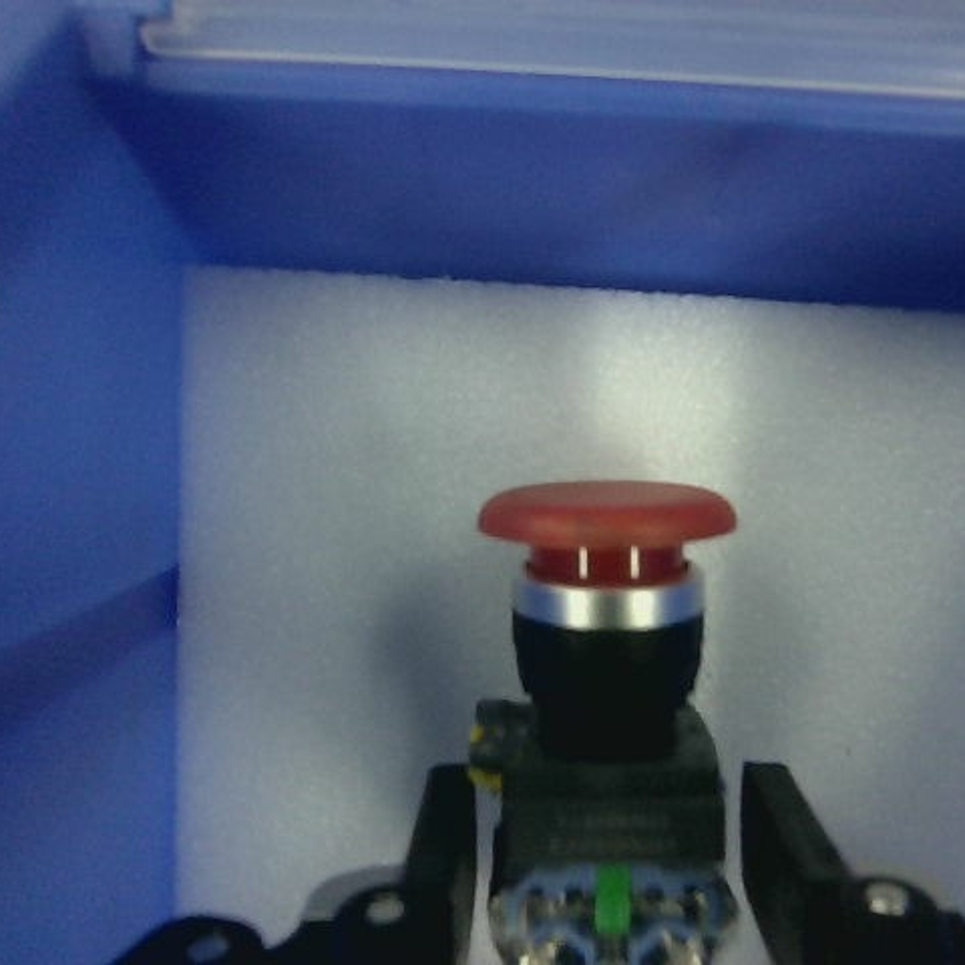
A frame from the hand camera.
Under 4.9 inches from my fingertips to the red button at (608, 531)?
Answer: Yes
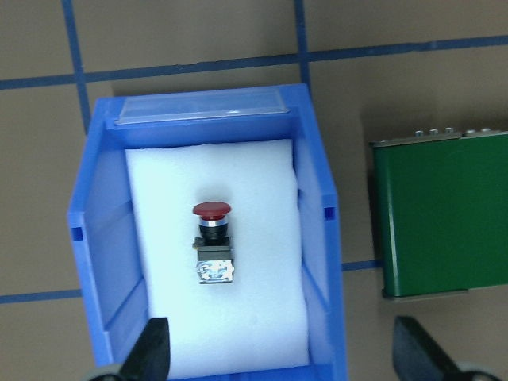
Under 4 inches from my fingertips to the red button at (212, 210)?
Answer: No
